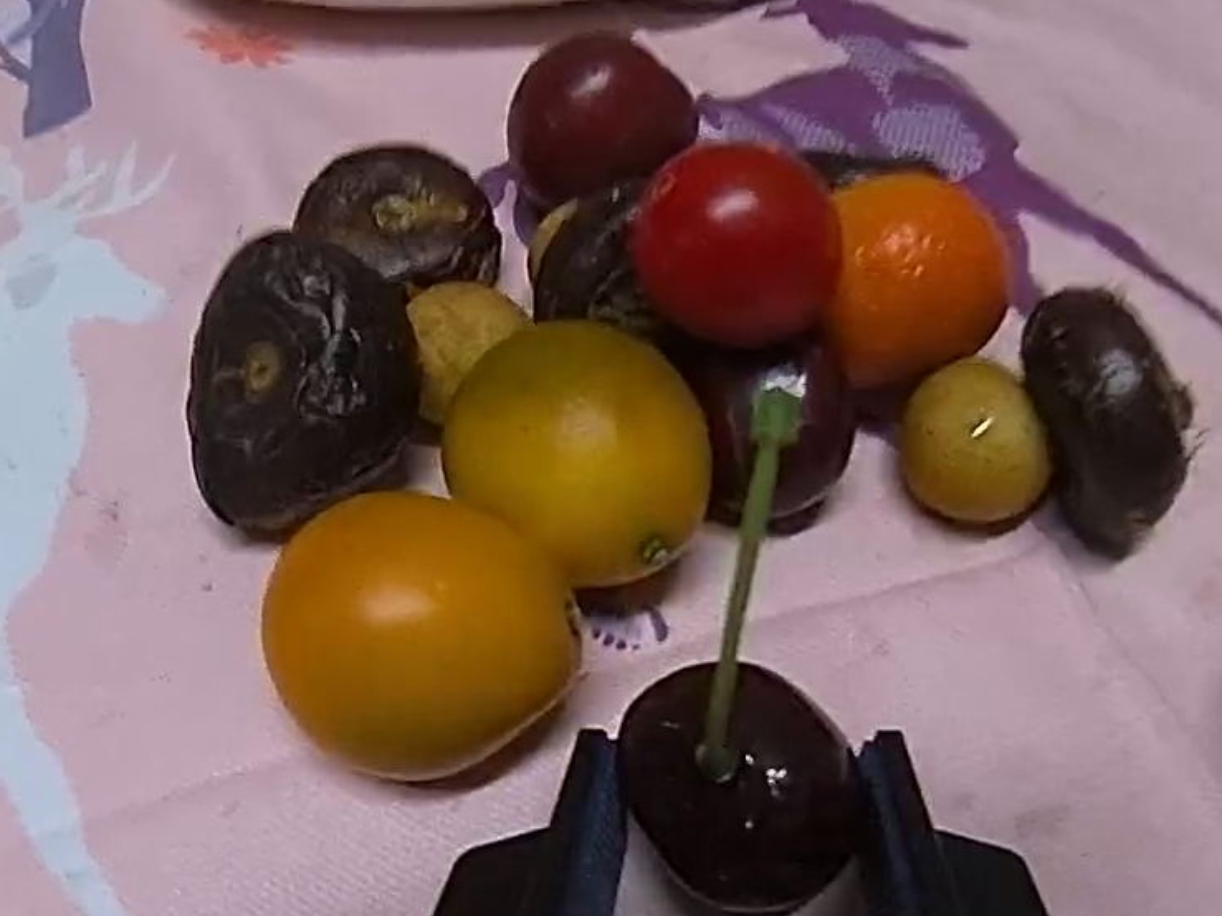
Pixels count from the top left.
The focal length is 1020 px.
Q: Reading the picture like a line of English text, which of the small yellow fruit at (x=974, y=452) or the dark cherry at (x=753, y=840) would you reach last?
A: the small yellow fruit
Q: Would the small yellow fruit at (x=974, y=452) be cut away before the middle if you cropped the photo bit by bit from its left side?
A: no
